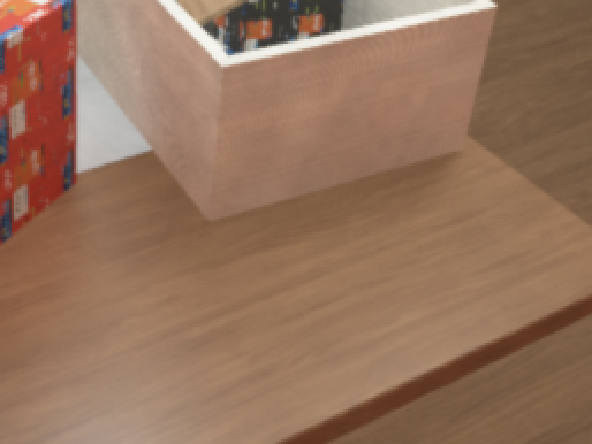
> Next: the spot at (107, 31) or the spot at (199, 97), which is closer to the camera?
(1) the spot at (107, 31) (2) the spot at (199, 97)
(2)
> Tell me the distance from the viewpoint to the spot at (51, 77).
(1) 0.92 m (2) 0.59 m (3) 1.42 m (4) 2.20 m
(1)
> Where along the depth axis is the spot at (178, 194), counting from the camera?
(1) 0.29 m (2) 0.55 m (3) 1.04 m
(3)
> Give the depth of the spot at (125, 215) relative to the camera.
(1) 1.92 m (2) 0.53 m (3) 1.00 m
(3)
> distance from the spot at (107, 31) to the spot at (441, 106)?
(1) 0.65 m (2) 0.35 m
(2)
> what is distance of the spot at (231, 17) to the camera
(1) 0.65 m (2) 3.64 m (3) 2.05 m (4) 1.16 m
(4)
> What's the z-distance of the spot at (441, 106) from the camera?
(1) 1.09 m (2) 0.55 m
(1)
> What's the straight distance from the spot at (231, 17) over to the spot at (51, 77)?
(1) 0.63 m (2) 0.07 m (3) 0.14 m (4) 0.30 m
(4)
